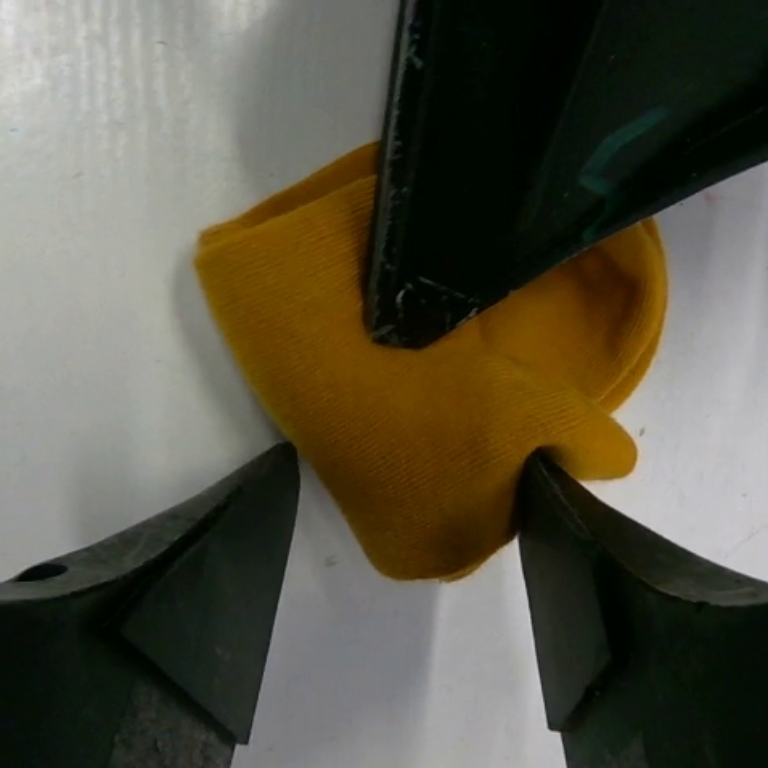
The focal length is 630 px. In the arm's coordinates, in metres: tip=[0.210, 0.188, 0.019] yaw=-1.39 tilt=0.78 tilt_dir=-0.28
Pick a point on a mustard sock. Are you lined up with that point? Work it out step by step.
Mustard sock: pixel (418, 437)
Spot straight below the gripper: (403, 460)
Error right in the picture ~ -0.002 m
Error up in the picture ~ 0.011 m
Picture right, in the arm's axes = (cos(yaw), sin(yaw)) = (cos(-1.39), sin(-1.39)) = (0.180, -0.984)
Picture up, in the arm's axes = (-sin(yaw), cos(yaw)) = (0.984, 0.180)
Move = error right * picture right + error up * picture up = -0.002 * (0.180, -0.984) + 0.011 * (0.984, 0.180) = (0.010, 0.004) m
Goal = tip + move = (0.210, 0.188) + (0.010, 0.004) = (0.220, 0.192) m
Length of the move = sqrt(0.010**2 + 0.004**2) = 0.011 m
Lined up (within 0.02 m)? 0.011 < 0.02, so yes
